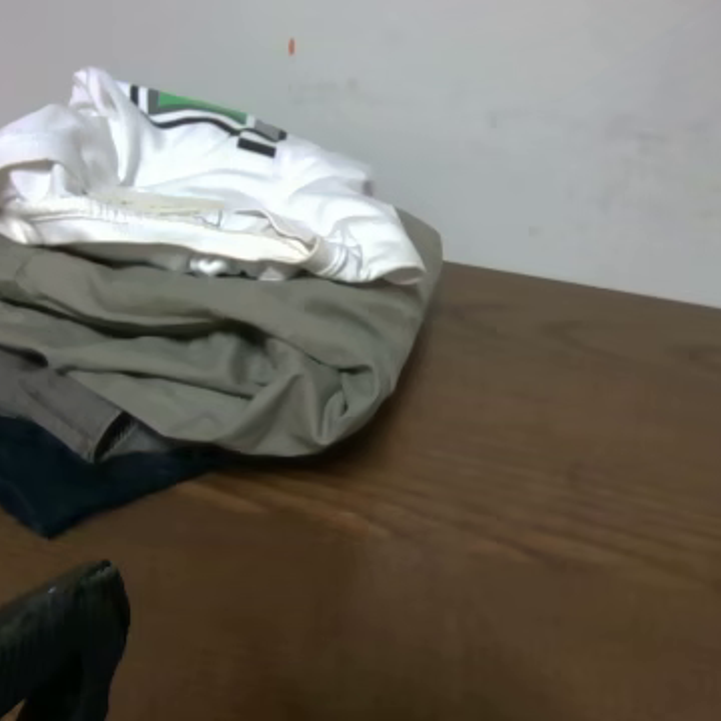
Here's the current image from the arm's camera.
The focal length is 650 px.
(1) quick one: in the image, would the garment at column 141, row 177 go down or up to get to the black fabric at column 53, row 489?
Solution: down
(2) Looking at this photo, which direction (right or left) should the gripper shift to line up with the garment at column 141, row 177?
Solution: left
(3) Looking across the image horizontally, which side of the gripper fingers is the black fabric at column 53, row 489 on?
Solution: left
